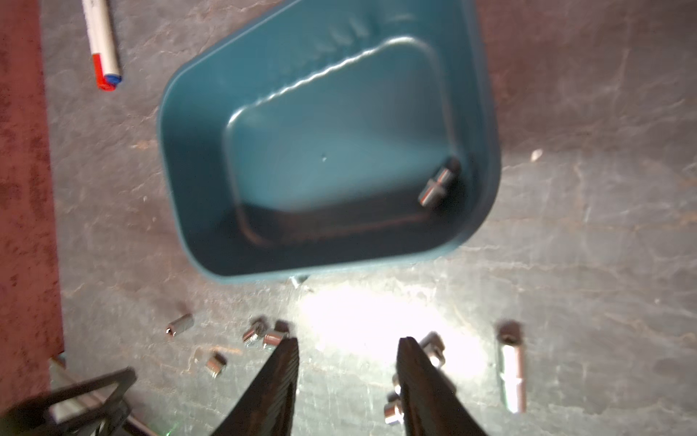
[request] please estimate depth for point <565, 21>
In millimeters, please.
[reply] 157 mm.
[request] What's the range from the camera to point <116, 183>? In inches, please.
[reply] 13.6 in.
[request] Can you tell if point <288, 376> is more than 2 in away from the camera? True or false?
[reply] True.
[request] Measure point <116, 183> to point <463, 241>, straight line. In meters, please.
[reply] 0.445 m.
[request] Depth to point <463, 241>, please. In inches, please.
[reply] 5.2 in.
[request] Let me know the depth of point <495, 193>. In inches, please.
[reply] 4.9 in.
